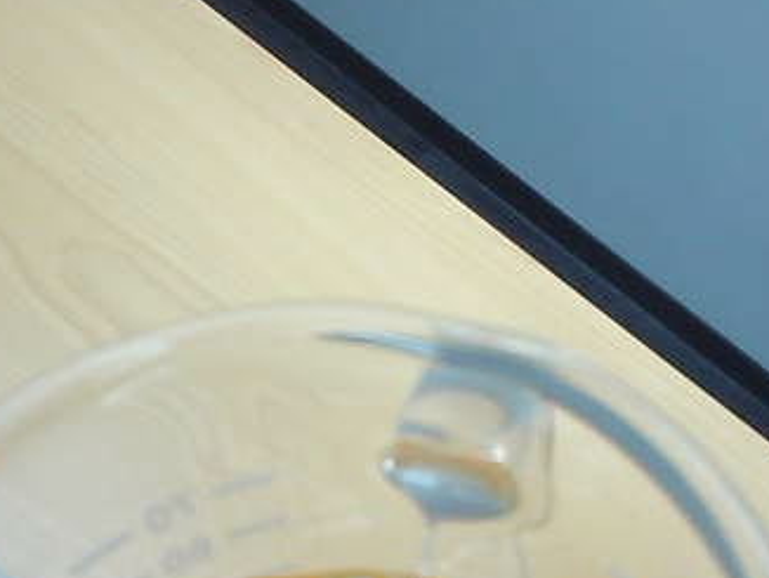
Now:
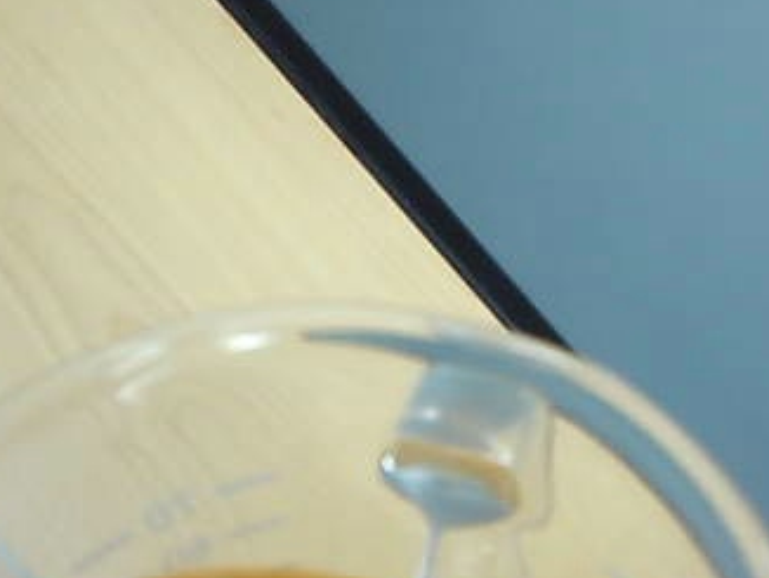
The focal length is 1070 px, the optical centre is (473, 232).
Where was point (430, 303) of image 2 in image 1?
[497, 283]
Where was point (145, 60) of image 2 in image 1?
[179, 102]
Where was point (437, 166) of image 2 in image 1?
[518, 155]
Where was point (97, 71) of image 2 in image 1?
[136, 122]
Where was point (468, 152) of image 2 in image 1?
[545, 135]
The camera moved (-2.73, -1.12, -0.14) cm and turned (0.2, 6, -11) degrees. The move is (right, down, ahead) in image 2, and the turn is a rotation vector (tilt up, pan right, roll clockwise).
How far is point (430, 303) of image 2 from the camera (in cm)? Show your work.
In image 1: (497, 283)
Lens distortion: small
Corrected for the turn = (497, 283) rotated by (-0.2, -6, 11) degrees = (375, 280)
Shift in x = 375 − 430 = -55 px
Pixels from centre = 375 − 473 = -98 px
Depth = (focal length × move right − pixels from centre × move ahead) / shift = (1070 × (-2.73) − (-98) × (-0.14)) / (-55) = (-2921.1 − 13.72) / (-55) = -2934.82 / (-55) = 53.4 cm
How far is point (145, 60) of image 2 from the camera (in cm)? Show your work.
In image 1: (179, 102)
Lens distortion: small
Corrected for the turn = (179, 102) rotated by (-0.2, -6, 11) degrees = (87, 35)
Shift in x = 87 − 145 = -58 px
Pixels from centre = 87 − 473 = -386 px
Depth = (focal length × move right − pixels from centre × move ahead) / shift = (1070 × (-2.73) − (-386) × (-0.14)) / (-58) = (-2921.1 − 54.04) / (-58) = -2975.14 / (-58) = 51.3 cm
